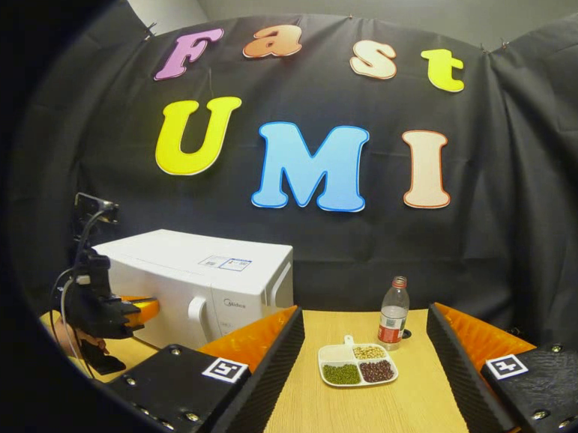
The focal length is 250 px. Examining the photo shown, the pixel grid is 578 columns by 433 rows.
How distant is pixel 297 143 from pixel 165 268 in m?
0.550

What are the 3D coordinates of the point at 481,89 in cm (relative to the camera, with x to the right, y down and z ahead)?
(73.5, -61.1, 61.0)

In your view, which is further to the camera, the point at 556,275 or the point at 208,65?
the point at 208,65

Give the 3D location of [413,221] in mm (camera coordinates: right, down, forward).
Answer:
(382, 19, 670)

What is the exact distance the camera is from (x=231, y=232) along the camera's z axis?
76.7 cm

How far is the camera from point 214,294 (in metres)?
0.340

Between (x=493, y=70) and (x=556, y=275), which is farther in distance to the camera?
(x=493, y=70)

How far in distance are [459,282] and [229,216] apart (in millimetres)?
806

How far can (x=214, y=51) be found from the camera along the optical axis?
2.451ft

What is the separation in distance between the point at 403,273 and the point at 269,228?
17.85 inches

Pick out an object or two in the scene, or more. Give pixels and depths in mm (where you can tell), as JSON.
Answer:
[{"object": "red label", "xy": [390, 335], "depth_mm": 442}, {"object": "wooden table", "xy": [360, 422]}, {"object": "microwave", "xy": [196, 276], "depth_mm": 368}]

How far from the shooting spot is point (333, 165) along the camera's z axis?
708 mm

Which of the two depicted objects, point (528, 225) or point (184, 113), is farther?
point (184, 113)

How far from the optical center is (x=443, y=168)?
64.8 centimetres

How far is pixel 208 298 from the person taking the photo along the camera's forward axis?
344mm

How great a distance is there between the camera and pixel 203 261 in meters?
0.449

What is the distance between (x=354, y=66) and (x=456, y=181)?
0.598 meters

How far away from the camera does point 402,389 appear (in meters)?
0.305
